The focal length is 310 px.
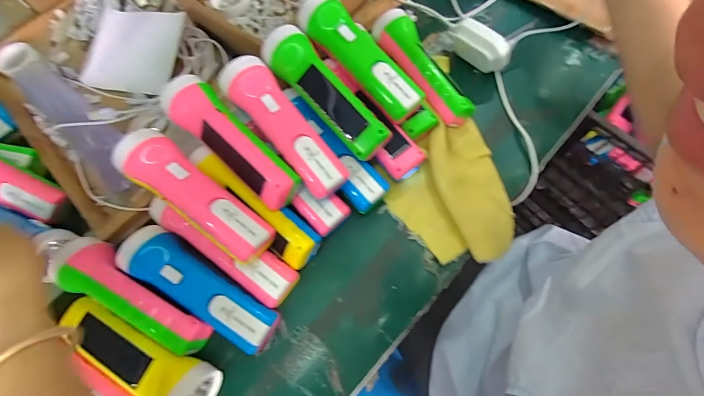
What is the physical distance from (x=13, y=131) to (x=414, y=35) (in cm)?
53.3

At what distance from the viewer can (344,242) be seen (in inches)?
13.66

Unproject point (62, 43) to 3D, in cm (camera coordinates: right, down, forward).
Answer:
(-43.3, -23.0, 47.0)

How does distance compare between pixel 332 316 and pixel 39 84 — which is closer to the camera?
pixel 332 316

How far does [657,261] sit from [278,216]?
0.279 m

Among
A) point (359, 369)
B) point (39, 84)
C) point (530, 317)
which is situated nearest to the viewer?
point (530, 317)

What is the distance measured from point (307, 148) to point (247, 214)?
3.33 inches

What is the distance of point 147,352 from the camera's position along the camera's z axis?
279mm

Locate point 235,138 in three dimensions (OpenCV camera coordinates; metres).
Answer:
(-0.112, -0.057, 0.303)

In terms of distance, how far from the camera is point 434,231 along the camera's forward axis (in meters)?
0.340

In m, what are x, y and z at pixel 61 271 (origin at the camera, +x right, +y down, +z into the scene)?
(-0.275, 0.069, 0.298)

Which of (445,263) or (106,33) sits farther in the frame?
(106,33)

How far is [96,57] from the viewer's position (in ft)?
1.438

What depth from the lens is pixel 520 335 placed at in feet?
0.843

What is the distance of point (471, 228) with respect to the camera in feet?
1.101

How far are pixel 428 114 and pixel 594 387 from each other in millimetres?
279

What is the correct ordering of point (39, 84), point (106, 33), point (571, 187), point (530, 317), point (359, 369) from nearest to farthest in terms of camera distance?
1. point (530, 317)
2. point (359, 369)
3. point (39, 84)
4. point (106, 33)
5. point (571, 187)

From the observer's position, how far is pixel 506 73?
412mm

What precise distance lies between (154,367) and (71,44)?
49.0cm

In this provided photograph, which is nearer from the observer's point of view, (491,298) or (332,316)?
(332,316)

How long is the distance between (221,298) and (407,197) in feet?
0.707

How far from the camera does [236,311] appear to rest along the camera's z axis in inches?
11.57

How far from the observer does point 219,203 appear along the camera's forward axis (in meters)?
0.291
